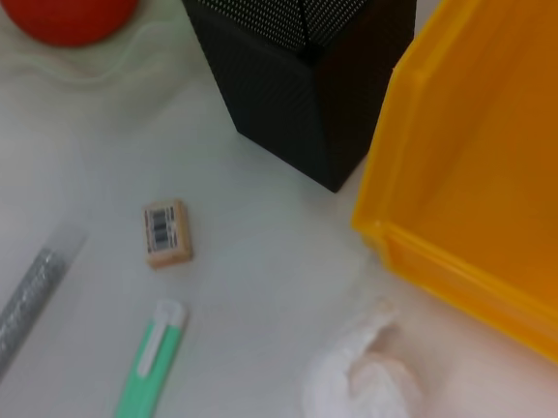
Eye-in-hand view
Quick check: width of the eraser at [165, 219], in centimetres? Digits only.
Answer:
2.2
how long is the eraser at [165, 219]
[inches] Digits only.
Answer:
1.3
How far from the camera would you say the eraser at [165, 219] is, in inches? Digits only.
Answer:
11.9
